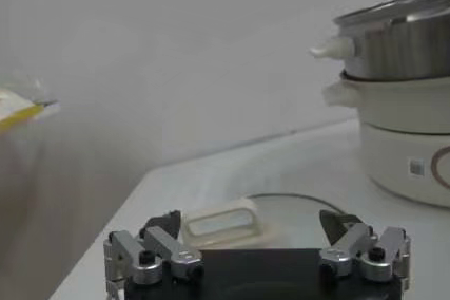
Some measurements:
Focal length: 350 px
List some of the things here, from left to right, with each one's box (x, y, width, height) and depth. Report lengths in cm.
white plastic handle: [181, 200, 81, 47], 39.1 cm
white plastic handle: [310, 36, 46, 24], 40.3 cm
white plastic handle: [322, 80, 38, 28], 43.2 cm

